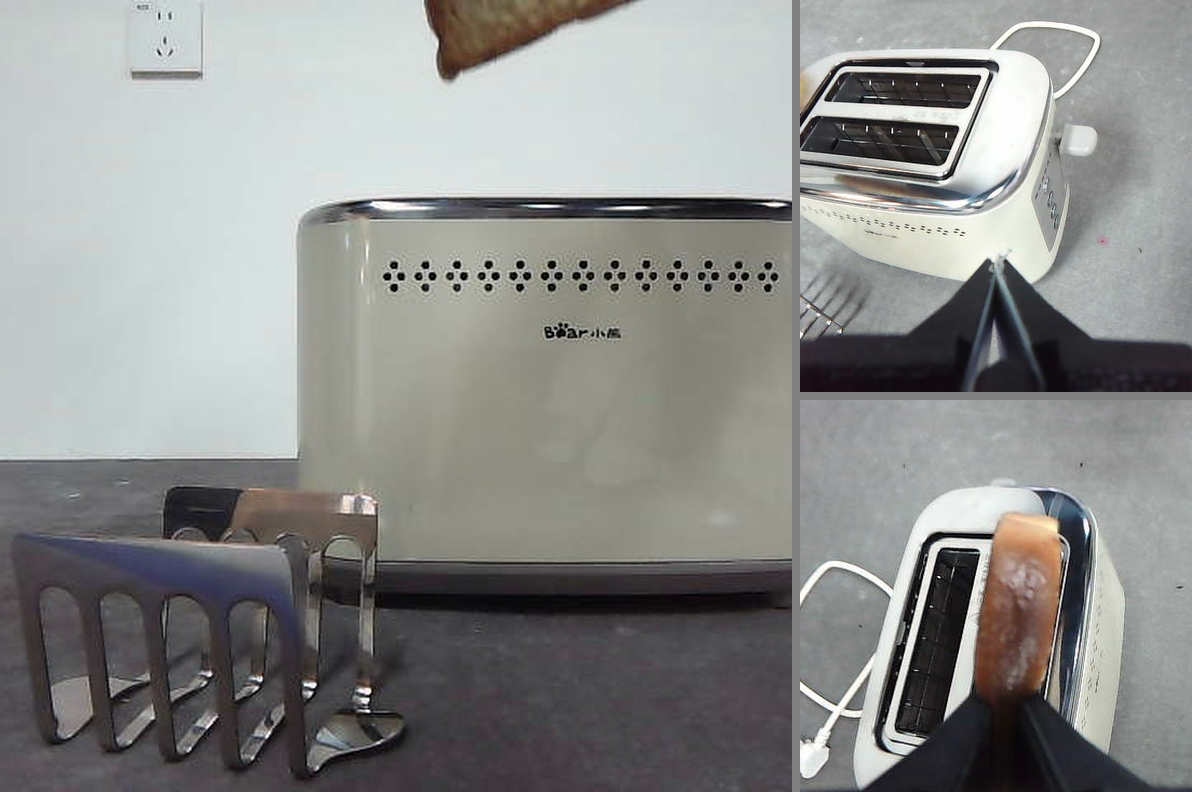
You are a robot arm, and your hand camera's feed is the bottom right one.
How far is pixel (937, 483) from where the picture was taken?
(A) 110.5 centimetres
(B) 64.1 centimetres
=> B
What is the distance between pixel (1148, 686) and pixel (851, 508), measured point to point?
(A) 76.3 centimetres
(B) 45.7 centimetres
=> B
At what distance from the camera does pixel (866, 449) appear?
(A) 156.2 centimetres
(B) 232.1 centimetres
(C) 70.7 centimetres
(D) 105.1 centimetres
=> C
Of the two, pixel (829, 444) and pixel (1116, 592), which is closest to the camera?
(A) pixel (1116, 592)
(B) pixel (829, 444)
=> A
